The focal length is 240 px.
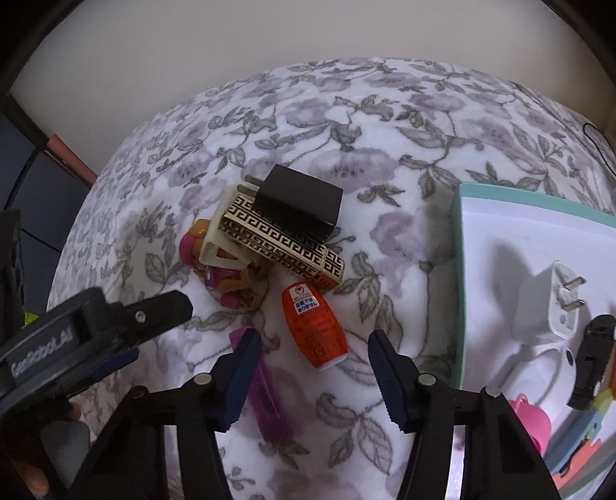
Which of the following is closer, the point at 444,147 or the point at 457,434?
the point at 457,434

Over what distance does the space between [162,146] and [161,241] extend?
0.254 meters

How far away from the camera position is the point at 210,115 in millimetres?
310

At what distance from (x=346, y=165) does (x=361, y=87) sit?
153 millimetres

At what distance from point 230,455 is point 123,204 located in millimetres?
403

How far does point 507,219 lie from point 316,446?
207mm

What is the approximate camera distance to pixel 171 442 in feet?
0.456

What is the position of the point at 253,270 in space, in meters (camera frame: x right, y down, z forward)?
(-0.039, -0.001, 0.155)

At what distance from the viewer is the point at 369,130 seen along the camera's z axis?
0.635 ft

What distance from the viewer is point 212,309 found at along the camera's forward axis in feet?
0.568

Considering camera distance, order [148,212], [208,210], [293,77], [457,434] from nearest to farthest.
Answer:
[457,434], [208,210], [148,212], [293,77]

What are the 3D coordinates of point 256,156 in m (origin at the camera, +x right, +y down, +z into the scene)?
(-0.059, -0.121, 0.223)

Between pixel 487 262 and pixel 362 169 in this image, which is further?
pixel 362 169

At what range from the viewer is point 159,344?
0.578 feet

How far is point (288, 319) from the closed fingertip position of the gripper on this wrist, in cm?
1.9

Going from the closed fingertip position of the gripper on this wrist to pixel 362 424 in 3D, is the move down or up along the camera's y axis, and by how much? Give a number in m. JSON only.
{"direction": "down", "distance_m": 0.055}

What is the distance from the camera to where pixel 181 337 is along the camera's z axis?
0.566 feet

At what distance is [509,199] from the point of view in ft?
0.382

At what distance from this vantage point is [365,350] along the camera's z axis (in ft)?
0.442

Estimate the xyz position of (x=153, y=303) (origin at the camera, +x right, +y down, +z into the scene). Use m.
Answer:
(-0.074, 0.015, 0.092)

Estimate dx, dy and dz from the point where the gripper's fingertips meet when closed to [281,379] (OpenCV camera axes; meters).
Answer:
(-0.021, 0.033, 0.012)

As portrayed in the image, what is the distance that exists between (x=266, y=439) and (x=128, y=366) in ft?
0.577

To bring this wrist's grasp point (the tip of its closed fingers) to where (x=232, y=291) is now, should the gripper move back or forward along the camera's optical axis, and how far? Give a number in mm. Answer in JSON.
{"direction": "forward", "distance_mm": 27}

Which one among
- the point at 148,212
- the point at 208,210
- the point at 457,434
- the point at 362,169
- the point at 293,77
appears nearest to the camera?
the point at 457,434

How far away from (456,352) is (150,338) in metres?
0.162

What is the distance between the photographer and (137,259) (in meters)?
0.227

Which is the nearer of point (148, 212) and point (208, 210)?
point (208, 210)
